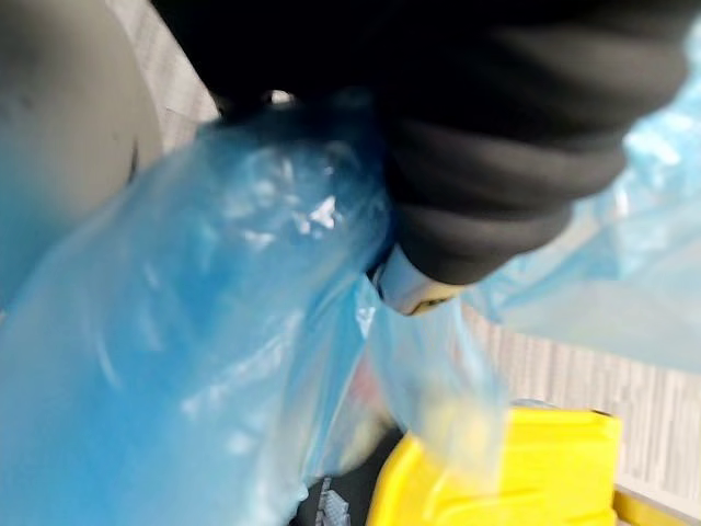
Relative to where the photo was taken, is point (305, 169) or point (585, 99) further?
point (305, 169)

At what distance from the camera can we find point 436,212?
2.54 inches

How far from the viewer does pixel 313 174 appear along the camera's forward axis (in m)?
0.08

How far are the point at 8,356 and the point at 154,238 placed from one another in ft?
0.45

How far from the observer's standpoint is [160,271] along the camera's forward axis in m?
0.08

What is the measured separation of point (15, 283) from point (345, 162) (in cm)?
16.9

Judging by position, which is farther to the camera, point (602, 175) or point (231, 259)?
point (231, 259)

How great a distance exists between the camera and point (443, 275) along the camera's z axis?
7.8 cm

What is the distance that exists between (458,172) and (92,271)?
0.380 ft

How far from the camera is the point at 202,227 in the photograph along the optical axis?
76 mm

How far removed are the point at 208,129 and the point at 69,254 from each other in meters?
0.07

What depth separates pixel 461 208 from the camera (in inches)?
2.45

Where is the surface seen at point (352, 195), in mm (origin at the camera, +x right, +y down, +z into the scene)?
(-2, -18, 78)

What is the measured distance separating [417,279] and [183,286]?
0.186ft

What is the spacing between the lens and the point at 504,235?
6.4 centimetres

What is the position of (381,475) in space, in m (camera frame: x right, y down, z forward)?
(0.018, 0.165, 0.267)

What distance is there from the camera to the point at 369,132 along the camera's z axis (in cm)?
8.1

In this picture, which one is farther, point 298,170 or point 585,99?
point 298,170

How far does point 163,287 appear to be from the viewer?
78mm

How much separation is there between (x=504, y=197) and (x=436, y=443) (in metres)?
0.15

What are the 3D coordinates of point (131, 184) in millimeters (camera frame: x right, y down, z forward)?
(-69, -26, 100)
